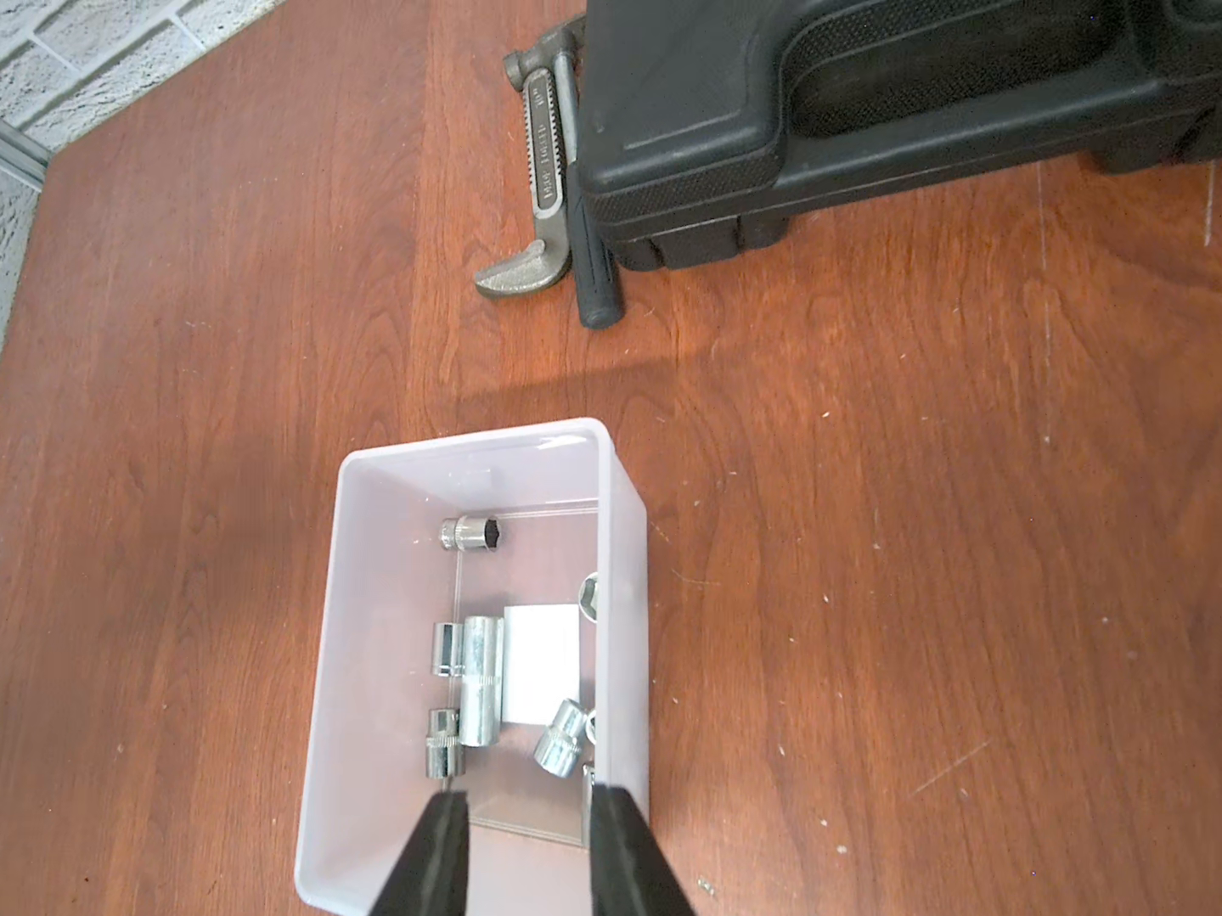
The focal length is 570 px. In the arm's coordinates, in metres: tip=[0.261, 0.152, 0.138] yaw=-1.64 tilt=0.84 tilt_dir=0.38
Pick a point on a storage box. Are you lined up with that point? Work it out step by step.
Storage box: at (540, 475)
Spot straight below the gripper: (692, 743)
Gap right in the image ≈ -0.044 m
Gap up in the image ≈ 0.091 m
Image right, in the arm's axes = (cos(yaw), sin(yaw)) = (cos(-1.64), sin(-1.64)) = (-0.069, -0.998)
Image up, in the arm's axes = (-sin(yaw), cos(yaw)) = (0.998, -0.069)
Move = gap right * image right + gap up * image up = -0.044 * (-0.069, -0.998) + 0.091 * (0.998, -0.069) = (0.094, 0.038) m
New position = tip + move = (0.261, 0.152) + (0.094, 0.038) = (0.355, 0.190) m
Length of the move = sqrt(0.094^2 + 0.038^2) = 0.101 m
Lined up (within 0.02 m)? 0.101 >= 0.02, so no
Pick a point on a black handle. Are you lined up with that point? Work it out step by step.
Black handle: at (591, 260)
Spot straight below the gripper: (692, 743)
Gap right in the image ≈ -0.031 m
Gap up in the image ≈ 0.193 m
Image right, in the arm's axes = (cos(yaw), sin(yaw)) = (cos(-1.64), sin(-1.64)) = (-0.069, -0.998)
Image up, in the arm's axes = (-sin(yaw), cos(yaw)) = (0.998, -0.069)
Move = gap right * image right + gap up * image up = -0.031 * (-0.069, -0.998) + 0.193 * (0.998, -0.069) = (0.195, 0.018) m
New position = tip + move = (0.261, 0.152) + (0.195, 0.018) = (0.456, 0.170) m
Length of the move = sqrt(0.195^2 + 0.018^2) = 0.196 m
Lined up (within 0.02 m)? 0.196 >= 0.02, so no
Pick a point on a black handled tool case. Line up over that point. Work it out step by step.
Black handled tool case: at (761, 111)
Spot straight below the gripper: (692, 743)
Gap right in the image ≈ 0.046 m
Gap up in the image ≈ 0.186 m
Image right, in the arm's axes = (cos(yaw), sin(yaw)) = (cos(-1.64), sin(-1.64)) = (-0.069, -0.998)
Image up, in the arm's axes = (-sin(yaw), cos(yaw)) = (0.998, -0.069)
Move = gap right * image right + gap up * image up = 0.046 * (-0.069, -0.998) + 0.186 * (0.998, -0.069) = (0.182, -0.059) m
New position = tip + move = (0.261, 0.152) + (0.182, -0.059) = (0.443, 0.093) m
Length of the move = sqrt(0.182^2 + (-0.059)^2) = 0.191 m
Already lined up (within 0.02 m)? 0.191 >= 0.02, so no
